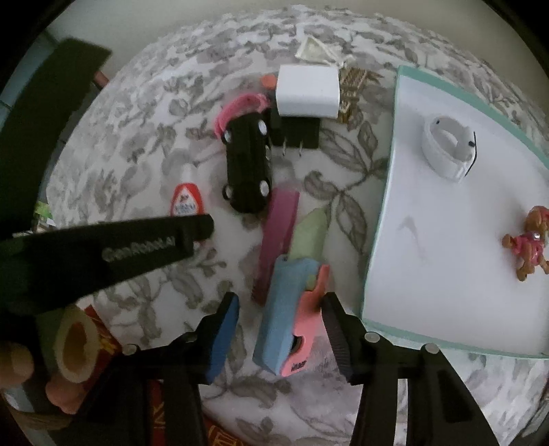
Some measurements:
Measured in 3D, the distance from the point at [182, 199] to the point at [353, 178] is 5.3 inches.
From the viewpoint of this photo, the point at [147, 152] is 8.1 inches away.
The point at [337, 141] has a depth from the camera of 6.1 inches.
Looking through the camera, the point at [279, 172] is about 6.3 inches away.
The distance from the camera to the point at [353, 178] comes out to 5.7 inches.
